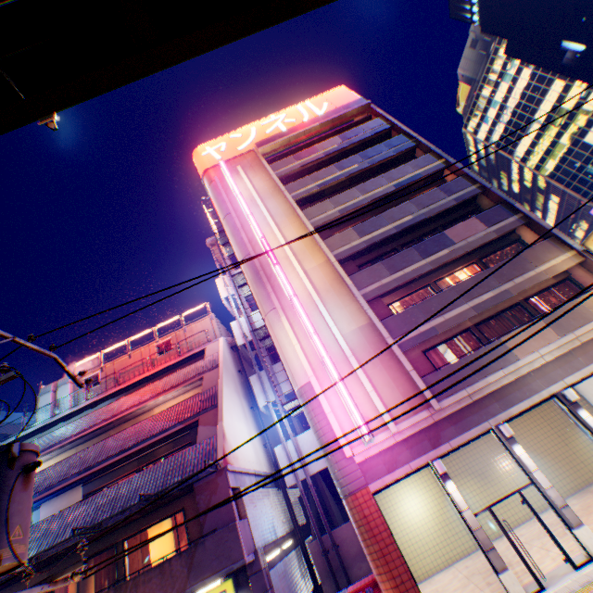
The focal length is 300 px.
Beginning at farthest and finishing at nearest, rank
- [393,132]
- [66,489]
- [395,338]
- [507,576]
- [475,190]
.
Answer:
[393,132] → [475,190] → [66,489] → [395,338] → [507,576]

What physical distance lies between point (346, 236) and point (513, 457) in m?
12.7

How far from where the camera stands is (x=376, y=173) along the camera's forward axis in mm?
22297

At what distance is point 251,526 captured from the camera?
11.4m

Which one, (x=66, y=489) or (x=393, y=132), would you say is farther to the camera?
(x=393, y=132)

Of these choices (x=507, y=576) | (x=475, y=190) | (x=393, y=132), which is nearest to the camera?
(x=507, y=576)

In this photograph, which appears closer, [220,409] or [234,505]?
[234,505]

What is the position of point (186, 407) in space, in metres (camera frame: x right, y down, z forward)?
(-5.91, 5.96, 15.97)

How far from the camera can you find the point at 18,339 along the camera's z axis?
20.3ft

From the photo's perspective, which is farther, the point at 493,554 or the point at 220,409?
the point at 220,409

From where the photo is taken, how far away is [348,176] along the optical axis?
20.8 m

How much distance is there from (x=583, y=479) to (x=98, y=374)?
106ft

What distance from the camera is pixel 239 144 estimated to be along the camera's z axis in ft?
84.6

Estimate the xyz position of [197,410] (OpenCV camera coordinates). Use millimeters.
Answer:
(-5091, 5904, 15297)

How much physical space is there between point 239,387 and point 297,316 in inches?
307

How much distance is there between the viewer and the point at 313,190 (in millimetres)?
20547

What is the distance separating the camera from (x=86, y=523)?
11.7 meters

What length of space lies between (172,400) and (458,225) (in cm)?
2027

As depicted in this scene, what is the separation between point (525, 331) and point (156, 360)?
74.1ft

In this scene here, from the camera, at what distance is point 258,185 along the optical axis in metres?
22.3

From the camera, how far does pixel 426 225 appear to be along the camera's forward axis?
738 inches

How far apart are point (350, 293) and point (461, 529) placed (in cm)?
1367

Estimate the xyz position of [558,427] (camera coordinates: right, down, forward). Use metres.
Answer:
(15.08, 7.55, 17.08)
